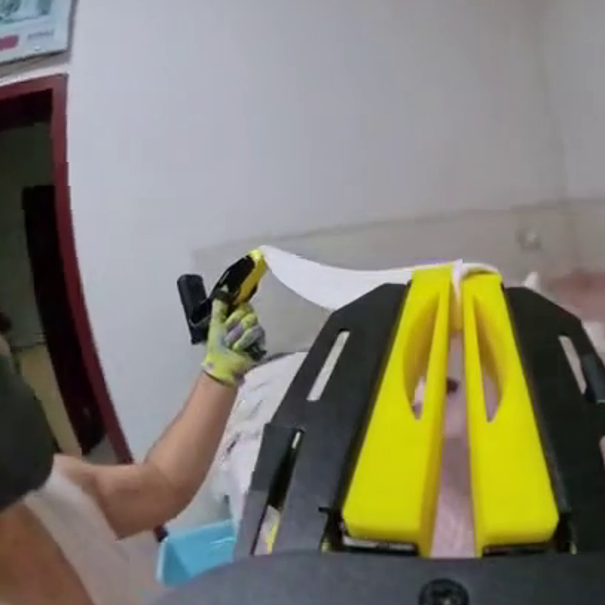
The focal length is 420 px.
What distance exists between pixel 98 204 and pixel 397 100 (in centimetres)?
131.5

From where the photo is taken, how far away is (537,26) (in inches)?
67.82

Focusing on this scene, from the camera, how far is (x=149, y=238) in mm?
1663

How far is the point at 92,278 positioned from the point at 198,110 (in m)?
0.766

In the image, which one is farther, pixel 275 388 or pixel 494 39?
pixel 494 39

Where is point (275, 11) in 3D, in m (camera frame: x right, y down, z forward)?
(-0.206, -1.212, 1.589)

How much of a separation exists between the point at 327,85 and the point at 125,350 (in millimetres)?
1348

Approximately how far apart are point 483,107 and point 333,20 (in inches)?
32.44

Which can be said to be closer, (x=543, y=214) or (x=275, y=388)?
(x=275, y=388)

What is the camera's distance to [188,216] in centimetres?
166.6

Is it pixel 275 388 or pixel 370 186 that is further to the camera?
pixel 370 186

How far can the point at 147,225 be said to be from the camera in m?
1.655

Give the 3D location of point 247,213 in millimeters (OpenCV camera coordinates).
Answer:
(-227, -343, 1686)

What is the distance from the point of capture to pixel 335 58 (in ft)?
5.397

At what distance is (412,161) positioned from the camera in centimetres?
173.6

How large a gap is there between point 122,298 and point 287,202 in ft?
2.491

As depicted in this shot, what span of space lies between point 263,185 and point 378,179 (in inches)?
18.84

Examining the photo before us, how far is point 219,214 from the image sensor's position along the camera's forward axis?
167.7 centimetres

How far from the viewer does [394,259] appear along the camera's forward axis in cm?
175.6

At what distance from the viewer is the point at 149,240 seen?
1663 millimetres

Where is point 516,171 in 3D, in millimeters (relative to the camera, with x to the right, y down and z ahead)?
(1015, -651, 1800)
